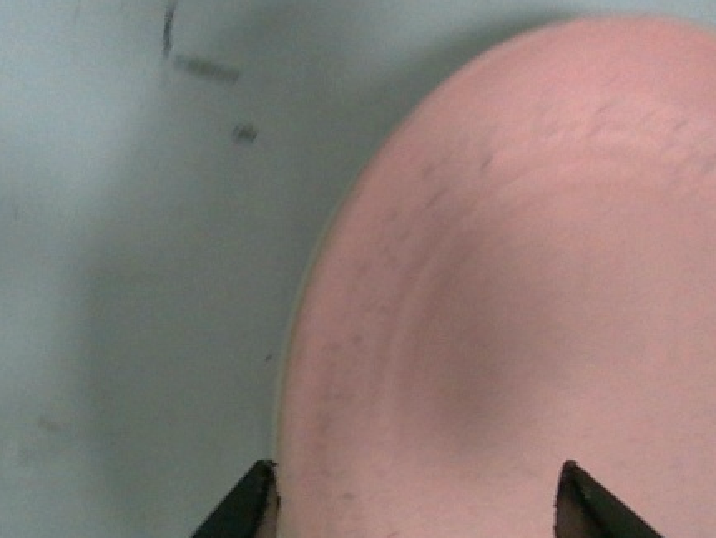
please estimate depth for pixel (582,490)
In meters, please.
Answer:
0.090
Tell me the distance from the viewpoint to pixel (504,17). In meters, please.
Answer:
0.216
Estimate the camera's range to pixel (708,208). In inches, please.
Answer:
8.5
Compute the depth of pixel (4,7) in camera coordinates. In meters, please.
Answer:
0.164
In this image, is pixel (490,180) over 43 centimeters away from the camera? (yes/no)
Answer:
no
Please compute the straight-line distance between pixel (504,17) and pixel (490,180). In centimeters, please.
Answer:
6.4
